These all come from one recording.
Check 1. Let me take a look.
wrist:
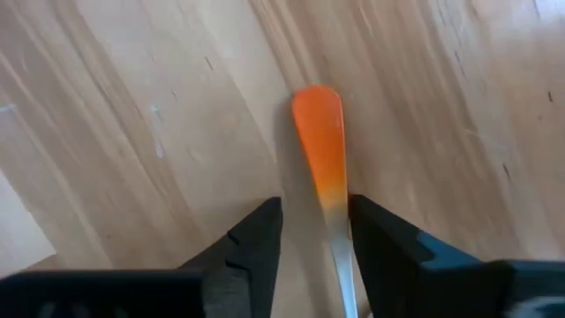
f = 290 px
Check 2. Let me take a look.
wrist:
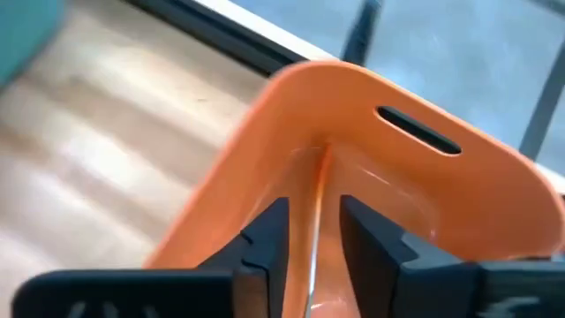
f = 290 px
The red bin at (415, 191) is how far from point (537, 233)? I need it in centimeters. The distance is about 7.0 cm.
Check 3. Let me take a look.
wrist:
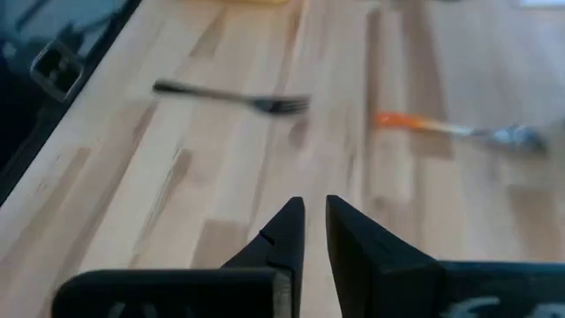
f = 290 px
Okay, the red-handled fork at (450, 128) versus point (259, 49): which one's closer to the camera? The red-handled fork at (450, 128), I think.
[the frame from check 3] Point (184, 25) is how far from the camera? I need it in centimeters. 37.5 cm from the camera.
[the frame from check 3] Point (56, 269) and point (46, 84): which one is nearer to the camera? Point (56, 269) is in front.
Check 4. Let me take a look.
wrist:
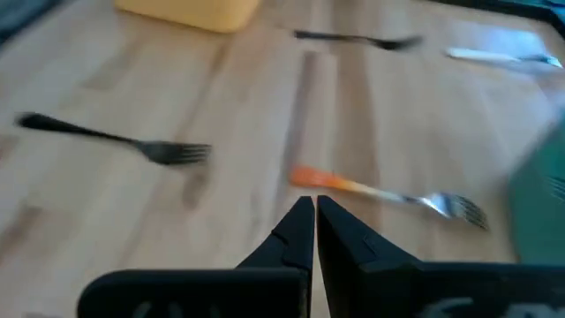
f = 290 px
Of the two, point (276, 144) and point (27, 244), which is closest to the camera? Pretty sure it's point (27, 244).
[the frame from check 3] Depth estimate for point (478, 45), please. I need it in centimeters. 35.3 cm, roughly.
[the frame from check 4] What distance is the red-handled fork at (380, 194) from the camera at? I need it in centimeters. Looks like 24.6 cm.
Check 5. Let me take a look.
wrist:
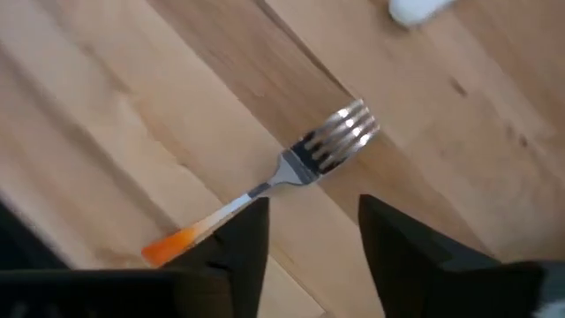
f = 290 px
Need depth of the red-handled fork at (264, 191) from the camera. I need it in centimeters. About 16.7 cm.
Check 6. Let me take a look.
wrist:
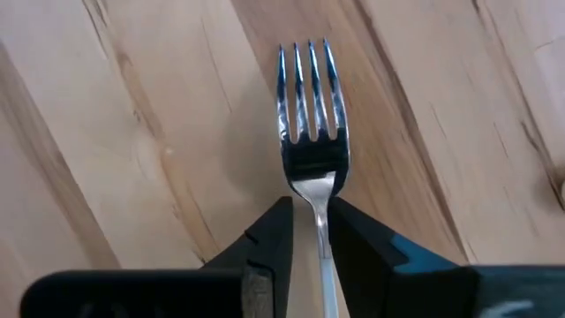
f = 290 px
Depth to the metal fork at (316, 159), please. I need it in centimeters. I'd estimate 8.6 cm.
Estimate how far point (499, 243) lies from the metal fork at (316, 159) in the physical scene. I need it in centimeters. Estimated: 7.1 cm.
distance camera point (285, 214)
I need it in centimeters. The camera is 8.6 cm from point (285, 214).
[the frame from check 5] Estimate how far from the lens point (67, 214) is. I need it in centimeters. Roughly 20.9 cm.
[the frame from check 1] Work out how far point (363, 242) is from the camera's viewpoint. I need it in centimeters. Estimated at 8.7 cm.
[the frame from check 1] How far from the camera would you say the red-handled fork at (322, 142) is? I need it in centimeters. Estimated at 9.7 cm.
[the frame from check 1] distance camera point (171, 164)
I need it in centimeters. Roughly 9.9 cm.
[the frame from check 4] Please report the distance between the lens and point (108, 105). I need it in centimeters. The camera is 27.4 cm from point (108, 105).
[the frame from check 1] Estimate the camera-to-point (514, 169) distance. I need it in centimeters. It's 11.0 cm away.
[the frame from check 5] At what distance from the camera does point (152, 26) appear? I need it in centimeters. The depth is 15.7 cm.
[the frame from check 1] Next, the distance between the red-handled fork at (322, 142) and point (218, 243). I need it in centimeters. Best guess: 4.8 cm.
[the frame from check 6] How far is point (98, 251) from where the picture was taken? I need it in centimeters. I'd estimate 10.9 cm.
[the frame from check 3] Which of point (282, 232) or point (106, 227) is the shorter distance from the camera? Point (282, 232) is nearer.
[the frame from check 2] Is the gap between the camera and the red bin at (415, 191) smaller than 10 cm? no
